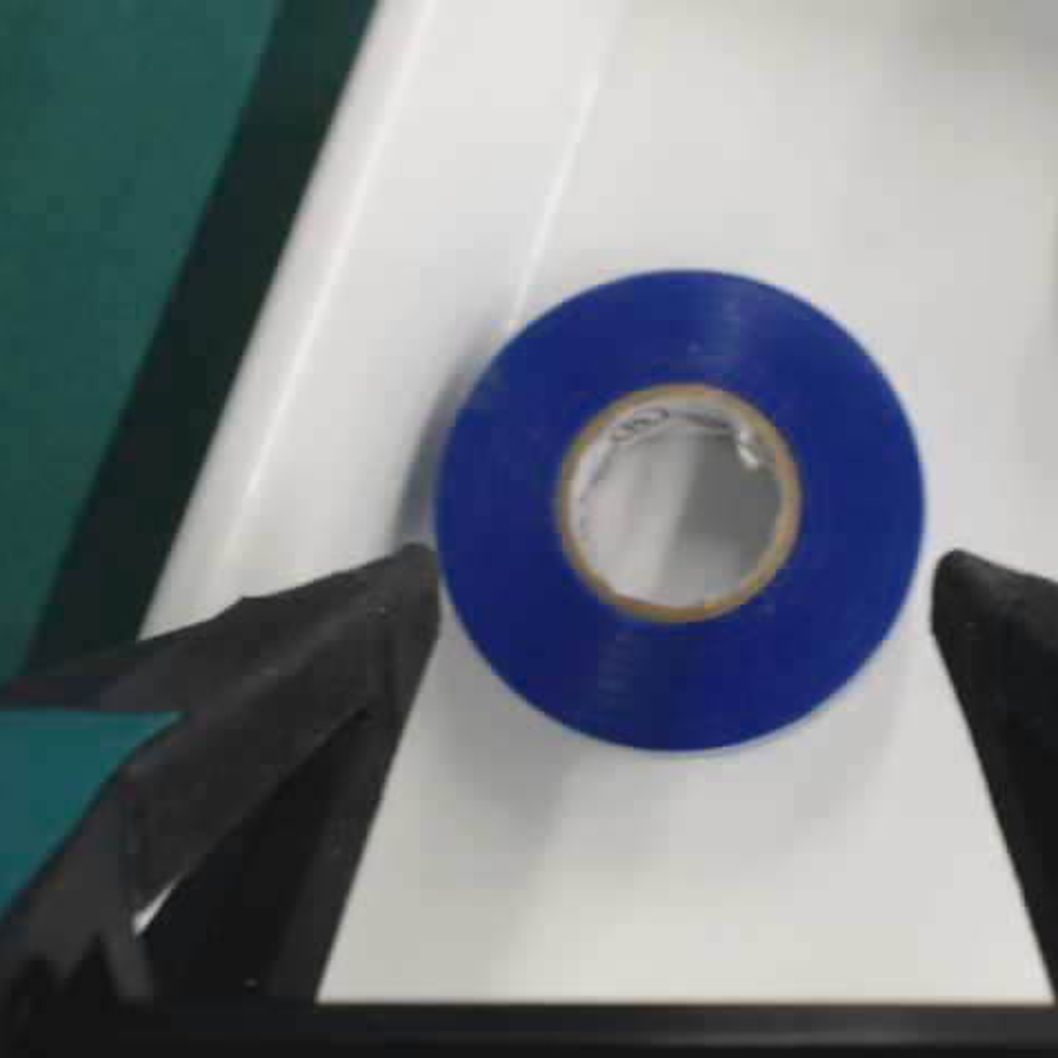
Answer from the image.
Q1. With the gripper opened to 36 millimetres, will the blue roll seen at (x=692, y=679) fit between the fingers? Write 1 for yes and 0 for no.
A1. 0

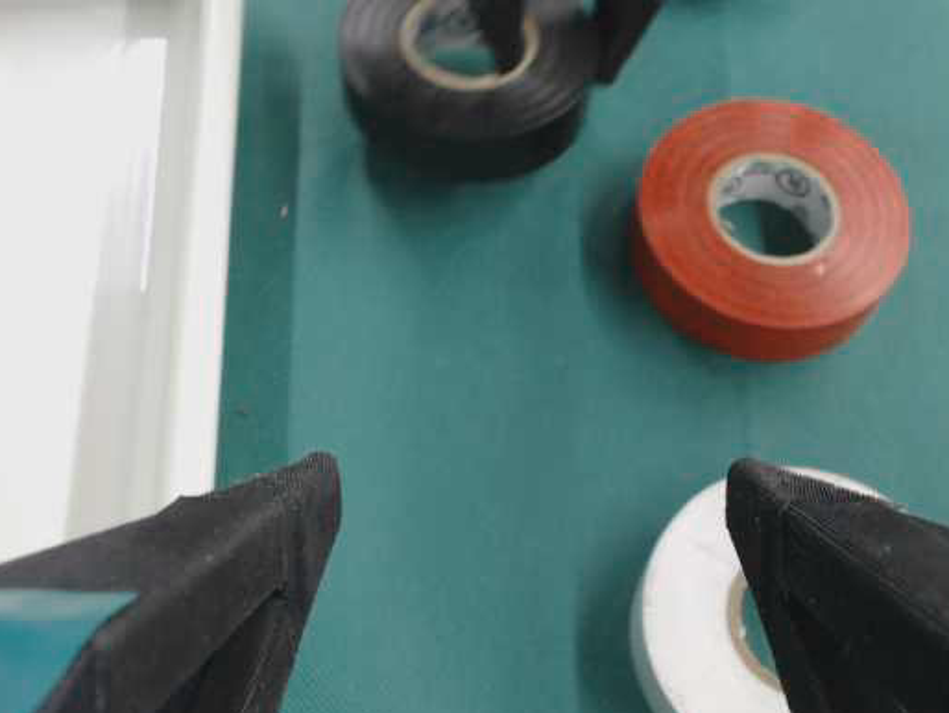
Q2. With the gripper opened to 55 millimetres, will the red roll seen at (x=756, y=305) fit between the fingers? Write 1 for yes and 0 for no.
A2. 0

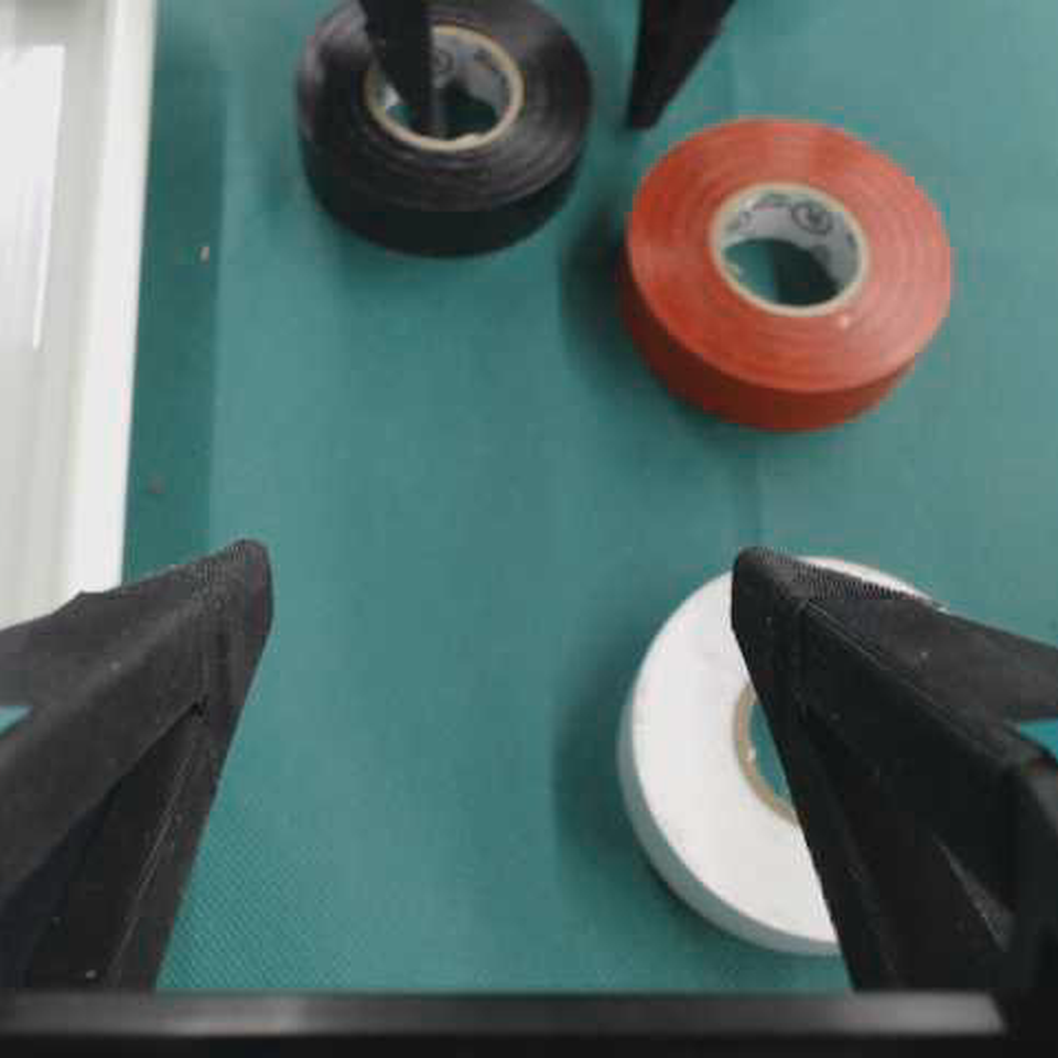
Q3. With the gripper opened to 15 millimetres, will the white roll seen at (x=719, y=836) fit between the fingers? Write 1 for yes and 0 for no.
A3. 0

